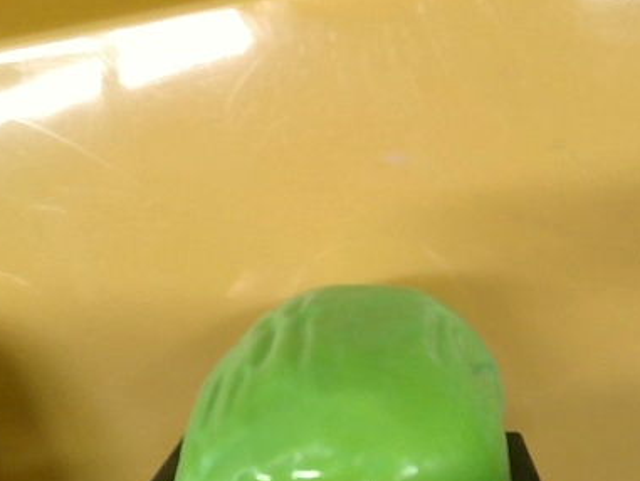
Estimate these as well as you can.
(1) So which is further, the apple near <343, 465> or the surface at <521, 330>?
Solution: The surface at <521, 330>.
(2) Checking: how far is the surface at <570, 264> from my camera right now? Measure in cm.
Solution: 17.2 centimeters.
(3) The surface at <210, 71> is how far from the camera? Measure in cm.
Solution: 17.5 centimeters.
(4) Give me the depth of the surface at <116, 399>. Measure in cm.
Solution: 19.3 centimeters.
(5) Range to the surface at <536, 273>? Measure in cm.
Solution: 17.3 centimeters.
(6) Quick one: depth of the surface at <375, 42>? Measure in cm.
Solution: 16.9 centimeters.
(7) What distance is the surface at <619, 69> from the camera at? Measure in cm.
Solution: 16.3 centimeters.
